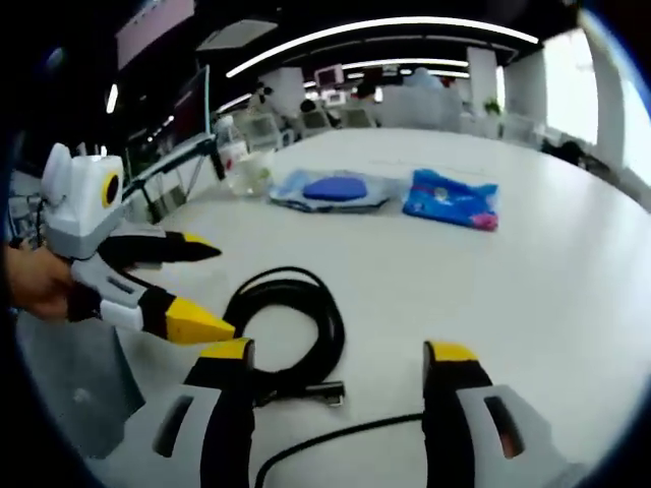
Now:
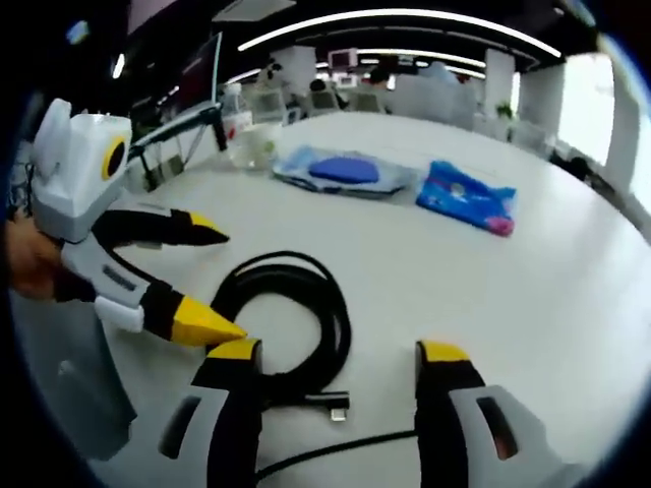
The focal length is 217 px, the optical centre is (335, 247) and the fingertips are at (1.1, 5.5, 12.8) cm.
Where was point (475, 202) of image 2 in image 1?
[459, 203]
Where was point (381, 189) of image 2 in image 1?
[369, 203]
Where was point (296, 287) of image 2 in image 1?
[294, 297]
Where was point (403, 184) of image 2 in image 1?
[389, 195]
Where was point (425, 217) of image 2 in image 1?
[413, 223]
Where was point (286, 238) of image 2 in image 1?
[284, 257]
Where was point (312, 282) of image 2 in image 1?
[306, 290]
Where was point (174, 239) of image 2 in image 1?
[171, 257]
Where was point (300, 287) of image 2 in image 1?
[297, 296]
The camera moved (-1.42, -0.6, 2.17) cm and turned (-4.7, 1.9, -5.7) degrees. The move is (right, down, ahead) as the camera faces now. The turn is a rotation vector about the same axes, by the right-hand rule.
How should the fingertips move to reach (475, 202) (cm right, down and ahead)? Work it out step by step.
Match in image 1: (459, 203)
Lens distortion: too large to triangulate
Depth by eye ≈ 22.8 cm
Right of the camera ≈ 17.8 cm
Down from the camera ≈ -5.7 cm
Offset = (right, down, depth) - fingertips = (17.8, -5.7, 22.8) - (1.1, 5.5, 12.8) = (16.7, -11.2, 10.0) cm
Would the fingertips close on that exact spot? no
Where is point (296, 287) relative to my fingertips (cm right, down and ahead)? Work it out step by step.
Match in image 1: (294, 297)
Lens distortion: small
Corrected for the turn = (294, 297) rotated by (4.7, -1.9, 5.7) degrees = (283, 274)
Parallax in x = 283 - 296 = -13 px
Pixels from centre = 283 - 335 = -52 px
Depth = (focal length × move right - pixels from centre × move ahead) / parallax = (217 × (-1.42) - (-52) × 2.17) / (-13) = (-308.14 - (-112.84)) / (-13) = -195.3 / (-13) = 15.0 cm
Right of the camera = (x - centre x) × depth / focal length = (296 - 335) × 15.0 / 217 = -2.7 cm
Down from the camera = (y - centre y) × depth / focal length = (287 - 247) × 15.0 / 217 = 2.8 cm
Offset = (right, down, depth) - fingertips = (-2.7, 2.8, 15.0) - (1.1, 5.5, 12.8) = (-3.8, -2.7, 2.2) cm
Would the fingertips close on that exact spot? no
